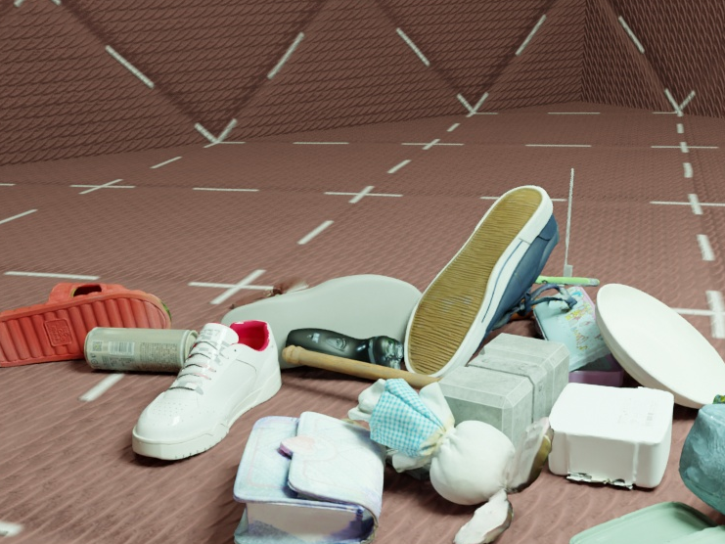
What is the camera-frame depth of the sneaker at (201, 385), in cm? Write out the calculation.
Edges: (266, 322), (167, 460)
Real span across the view ~ 18.4 cm
Span in the image = sqrt((266 - 167)**2 + (460 - 322)**2) = 170 px
Focal length ~ 900 px
Distance = focal length * real span / span in the image = 900 * 18.4 / 170 = 97.4 cm
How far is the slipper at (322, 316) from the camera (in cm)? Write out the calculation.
Edges: (221, 318), (403, 352)
Real span across the view ~ 23.4 cm
Span in the image = sqrt((403 - 221)**2 + (352 - 318)**2) = 185 px
Distance = focal length * real span / span in the image = 900 * 23.4 / 185 = 113.8 cm
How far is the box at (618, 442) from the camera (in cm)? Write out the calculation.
Edges: (550, 428), (672, 428)
Real span across the view ~ 11.6 cm
Span in the image = 672 - 550 = 122 px
Distance = focal length * real span / span in the image = 900 * 11.6 / 122 = 85.6 cm
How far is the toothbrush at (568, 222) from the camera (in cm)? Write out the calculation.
Edges: (570, 168), (568, 276)
Real span across the view ~ 16.1 cm
Span in the image = sqrt((570 - 568)**2 + (276 - 168)**2) = 108 px
Distance = focal length * real span / span in the image = 900 * 16.1 / 108 = 134.2 cm
